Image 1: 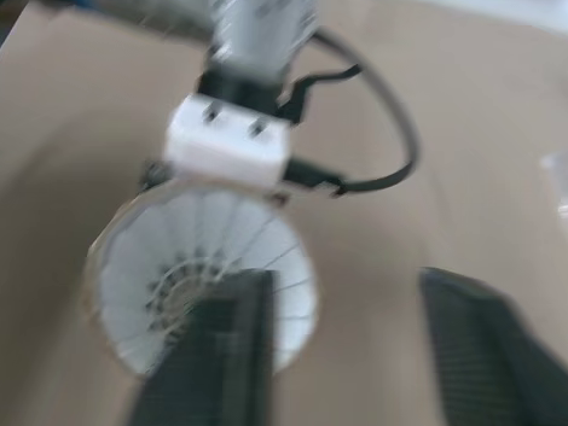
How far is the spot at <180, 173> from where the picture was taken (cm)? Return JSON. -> {"answer_cm": 19.8}
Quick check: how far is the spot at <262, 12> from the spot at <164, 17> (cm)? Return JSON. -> {"answer_cm": 5.8}
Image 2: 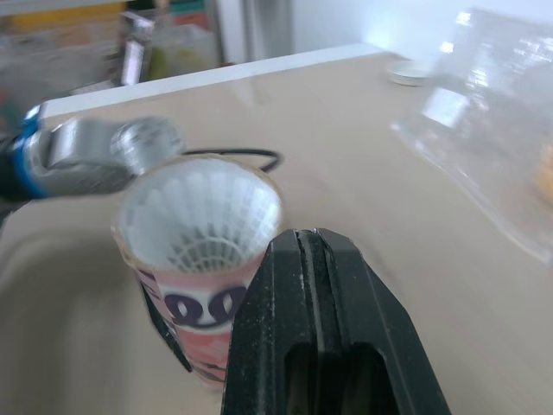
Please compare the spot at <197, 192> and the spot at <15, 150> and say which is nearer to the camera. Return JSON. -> {"answer": "spot at <197, 192>"}
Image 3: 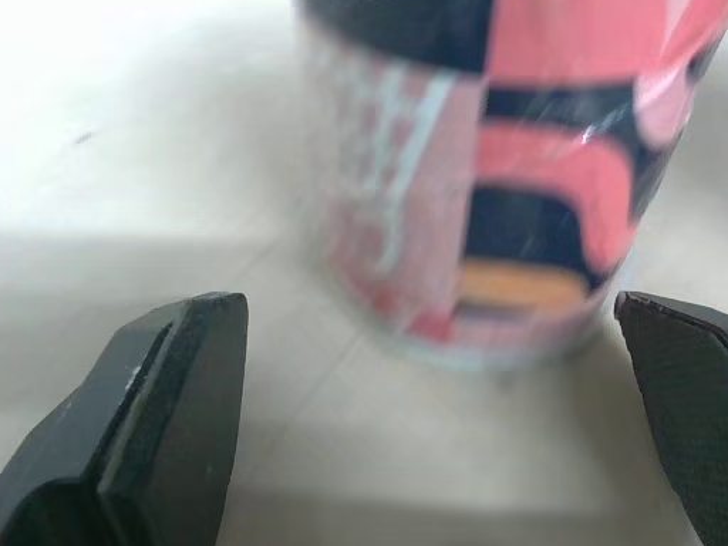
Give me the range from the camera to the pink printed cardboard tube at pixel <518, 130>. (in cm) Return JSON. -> {"answer_cm": 6.4}
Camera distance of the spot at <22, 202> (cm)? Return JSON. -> {"answer_cm": 13.9}
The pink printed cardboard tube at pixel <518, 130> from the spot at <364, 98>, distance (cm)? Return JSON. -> {"answer_cm": 1.9}
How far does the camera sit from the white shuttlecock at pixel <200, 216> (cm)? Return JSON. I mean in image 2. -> {"answer_cm": 17.2}
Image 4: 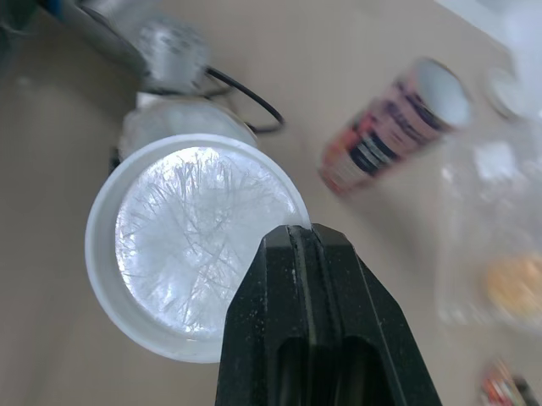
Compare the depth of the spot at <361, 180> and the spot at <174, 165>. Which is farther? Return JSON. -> {"answer": "spot at <361, 180>"}
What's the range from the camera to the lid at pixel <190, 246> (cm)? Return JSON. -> {"answer_cm": 11.1}
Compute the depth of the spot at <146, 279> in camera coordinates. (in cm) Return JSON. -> {"answer_cm": 10.7}
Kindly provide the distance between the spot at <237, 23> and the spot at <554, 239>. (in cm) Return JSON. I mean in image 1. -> {"answer_cm": 33.2}
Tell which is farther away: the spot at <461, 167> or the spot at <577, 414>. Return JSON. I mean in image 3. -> {"answer": "spot at <577, 414>"}
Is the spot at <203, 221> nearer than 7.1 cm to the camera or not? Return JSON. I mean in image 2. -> {"answer": false}
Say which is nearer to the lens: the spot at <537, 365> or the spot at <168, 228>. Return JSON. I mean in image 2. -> {"answer": "spot at <168, 228>"}
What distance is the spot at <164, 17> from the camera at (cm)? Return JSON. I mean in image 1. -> {"answer_cm": 25.7}
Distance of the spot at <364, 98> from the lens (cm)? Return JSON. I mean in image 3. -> {"answer_cm": 7.0}
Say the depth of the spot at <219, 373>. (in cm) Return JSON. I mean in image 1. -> {"answer_cm": 6.2}
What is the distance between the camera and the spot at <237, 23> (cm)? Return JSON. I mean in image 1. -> {"answer_cm": 23.3}
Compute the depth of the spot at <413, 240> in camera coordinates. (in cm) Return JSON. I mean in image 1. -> {"answer_cm": 35.7}
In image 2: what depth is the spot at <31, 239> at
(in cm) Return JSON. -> {"answer_cm": 35.0}
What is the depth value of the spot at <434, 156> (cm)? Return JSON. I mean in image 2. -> {"answer_cm": 43.5}
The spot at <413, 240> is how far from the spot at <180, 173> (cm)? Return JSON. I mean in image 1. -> {"answer_cm": 21.6}
